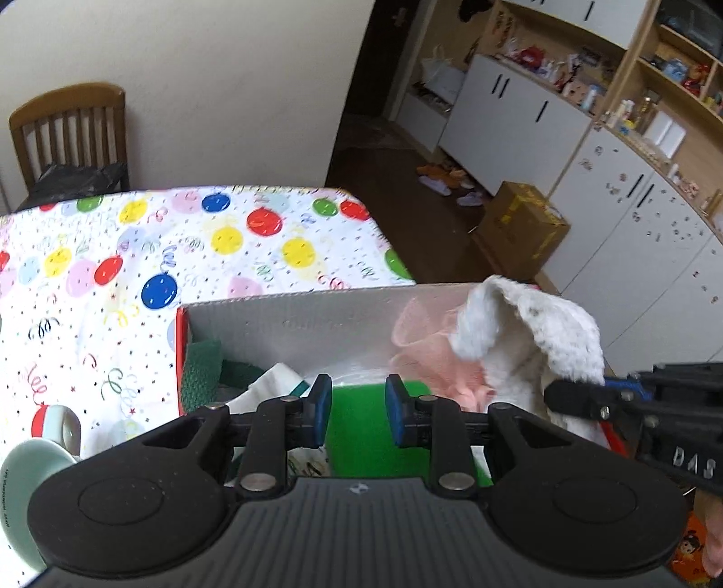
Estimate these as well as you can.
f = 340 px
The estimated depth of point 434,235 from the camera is 6 feet.
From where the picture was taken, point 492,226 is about 6 feet away.
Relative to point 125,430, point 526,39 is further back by 5 feet.
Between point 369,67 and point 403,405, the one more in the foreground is point 403,405.
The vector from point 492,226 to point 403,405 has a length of 6 feet.
